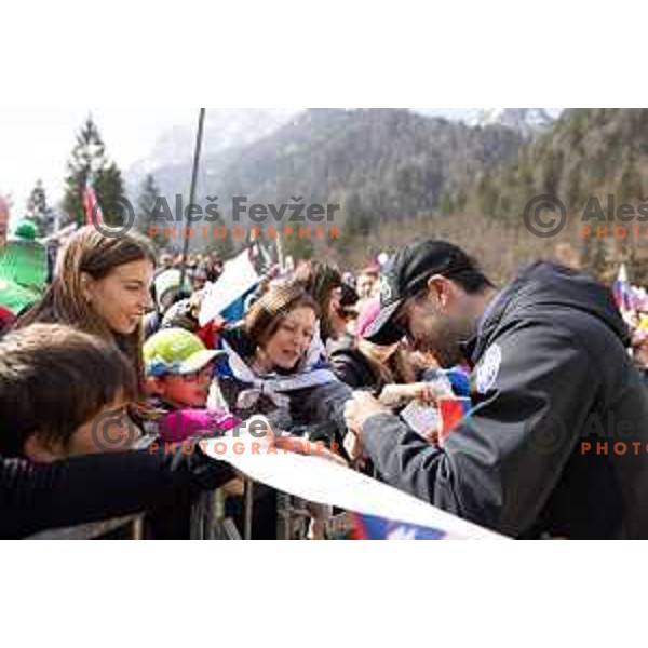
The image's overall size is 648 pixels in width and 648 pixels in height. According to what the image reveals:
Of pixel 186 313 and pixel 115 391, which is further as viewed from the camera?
pixel 186 313

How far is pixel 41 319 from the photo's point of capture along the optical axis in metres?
2.26

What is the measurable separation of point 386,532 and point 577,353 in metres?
0.50

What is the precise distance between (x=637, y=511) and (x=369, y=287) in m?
4.98

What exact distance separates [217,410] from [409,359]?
1.54 metres

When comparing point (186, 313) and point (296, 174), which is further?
point (296, 174)

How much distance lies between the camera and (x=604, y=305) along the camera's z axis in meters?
1.64

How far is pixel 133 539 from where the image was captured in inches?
54.8

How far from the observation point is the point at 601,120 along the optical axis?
6.16 metres

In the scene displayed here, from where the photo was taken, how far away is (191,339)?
9.21ft

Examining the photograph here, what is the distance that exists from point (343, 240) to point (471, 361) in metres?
10.0

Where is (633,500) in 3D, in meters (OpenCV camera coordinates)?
(0.57, 0.32, 1.55)

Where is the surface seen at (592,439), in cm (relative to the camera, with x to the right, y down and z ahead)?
(49, 21, 155)

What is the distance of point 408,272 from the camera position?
1.94 metres

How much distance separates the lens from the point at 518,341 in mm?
1540

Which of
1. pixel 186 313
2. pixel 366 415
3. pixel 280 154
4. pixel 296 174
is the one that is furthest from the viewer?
pixel 280 154

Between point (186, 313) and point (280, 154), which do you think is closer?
point (186, 313)

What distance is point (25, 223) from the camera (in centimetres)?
523

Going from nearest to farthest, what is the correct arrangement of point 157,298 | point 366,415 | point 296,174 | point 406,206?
1. point 366,415
2. point 157,298
3. point 406,206
4. point 296,174

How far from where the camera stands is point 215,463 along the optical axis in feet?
4.59

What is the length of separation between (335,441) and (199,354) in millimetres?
519

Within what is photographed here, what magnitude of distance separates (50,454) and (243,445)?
12.9 inches

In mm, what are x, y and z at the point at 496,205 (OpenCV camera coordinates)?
(3304, -2268, 16250)
